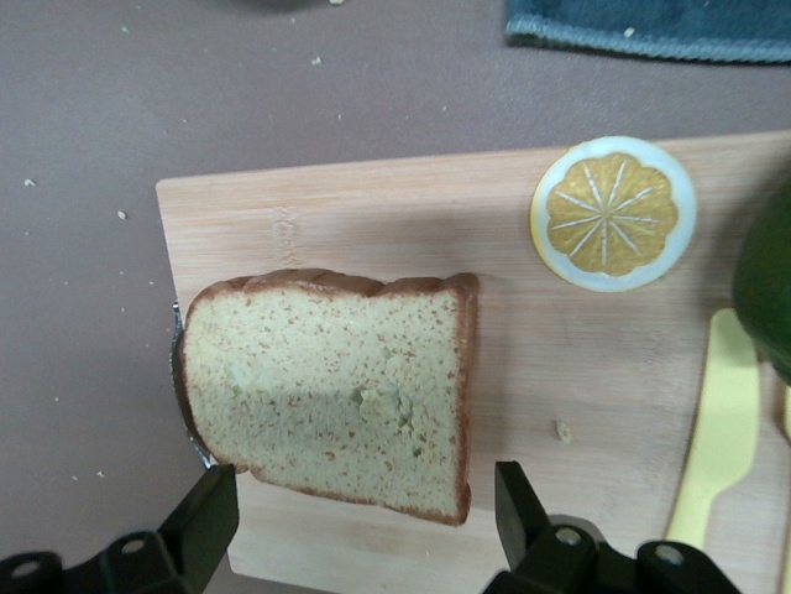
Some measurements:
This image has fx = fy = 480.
- Is the measured width of the lemon slice above 2 cm?
- Yes.
- To get the lemon slice to the cutting board located at (x=602, y=364), which way does it have to go in the frame: down or up?
- Down.
